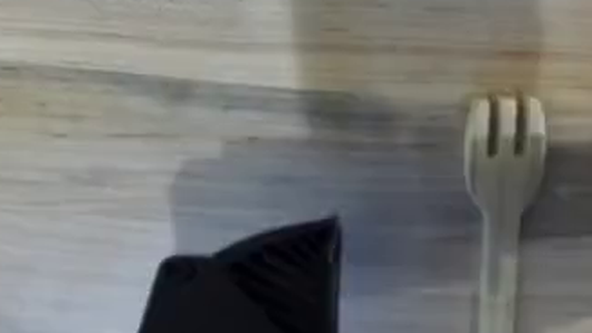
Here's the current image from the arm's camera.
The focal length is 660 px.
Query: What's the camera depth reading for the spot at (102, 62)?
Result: 195 millimetres
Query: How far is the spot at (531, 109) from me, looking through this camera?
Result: 199 millimetres
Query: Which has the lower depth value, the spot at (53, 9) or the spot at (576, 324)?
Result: The spot at (53, 9)
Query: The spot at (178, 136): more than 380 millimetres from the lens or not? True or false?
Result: False
